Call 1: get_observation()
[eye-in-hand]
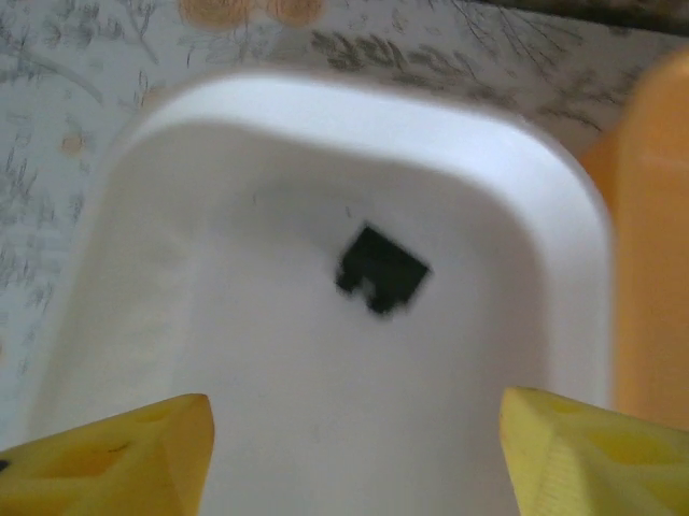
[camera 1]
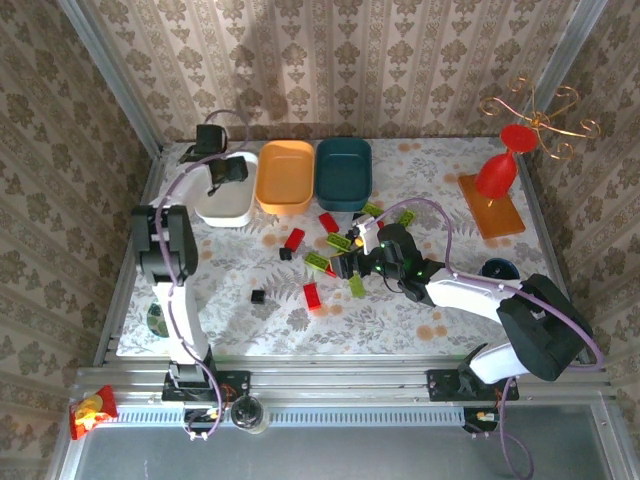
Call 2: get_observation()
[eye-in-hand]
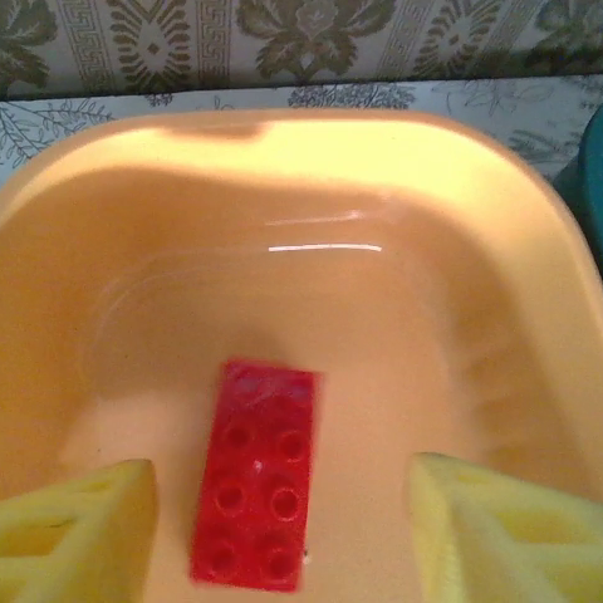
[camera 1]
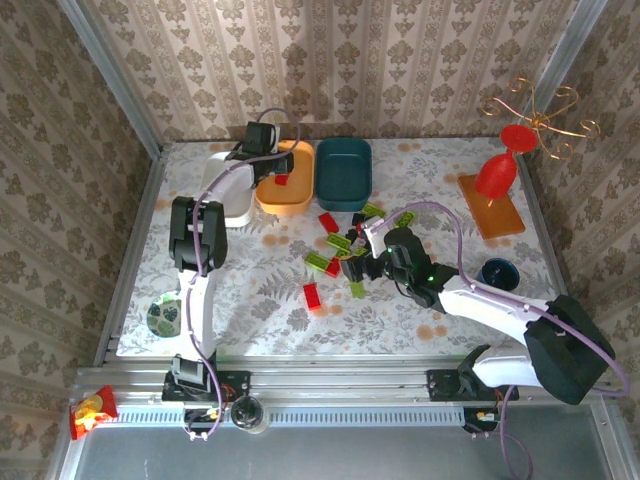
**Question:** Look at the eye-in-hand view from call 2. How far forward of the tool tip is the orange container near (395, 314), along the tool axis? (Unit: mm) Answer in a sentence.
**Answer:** The forward distance from the fingertips along the approach axis to the orange container near (395, 314) is 97 mm.

